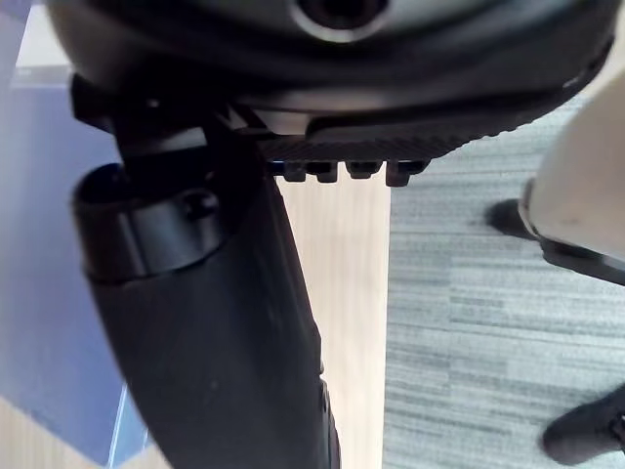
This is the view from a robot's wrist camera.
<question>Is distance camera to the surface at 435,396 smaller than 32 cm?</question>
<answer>no</answer>
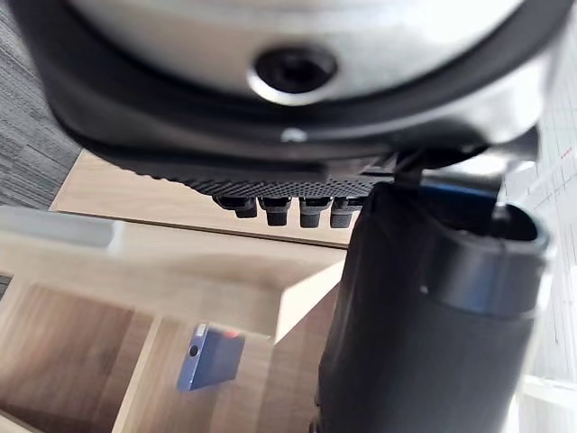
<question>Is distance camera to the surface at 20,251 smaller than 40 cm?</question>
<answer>yes</answer>
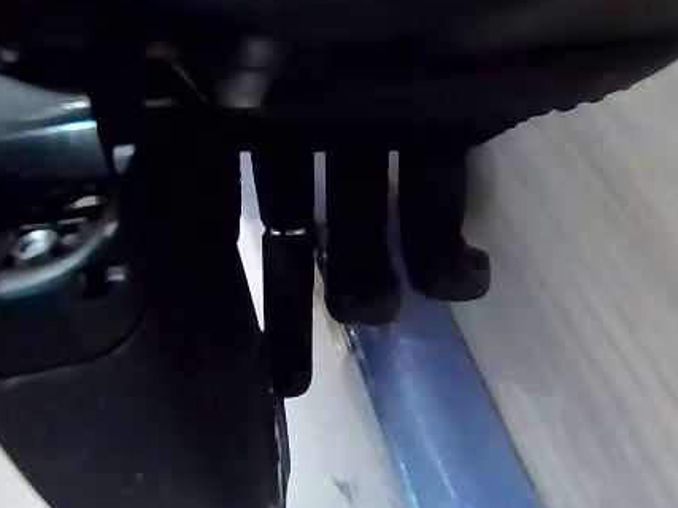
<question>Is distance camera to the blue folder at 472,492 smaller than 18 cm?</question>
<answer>yes</answer>
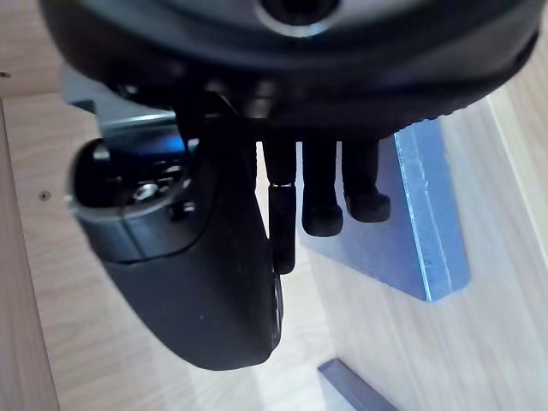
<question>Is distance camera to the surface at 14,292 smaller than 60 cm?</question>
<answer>yes</answer>
